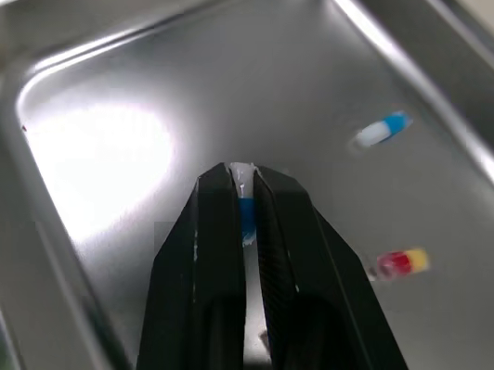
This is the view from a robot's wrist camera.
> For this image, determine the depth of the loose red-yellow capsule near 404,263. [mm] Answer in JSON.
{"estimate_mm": 127}
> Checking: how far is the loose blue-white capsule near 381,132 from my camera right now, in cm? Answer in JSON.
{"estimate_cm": 14.8}
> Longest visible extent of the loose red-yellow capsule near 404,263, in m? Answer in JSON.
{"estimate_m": 0.019}
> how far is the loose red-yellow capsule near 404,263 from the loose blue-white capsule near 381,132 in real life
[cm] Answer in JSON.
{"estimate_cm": 5.2}
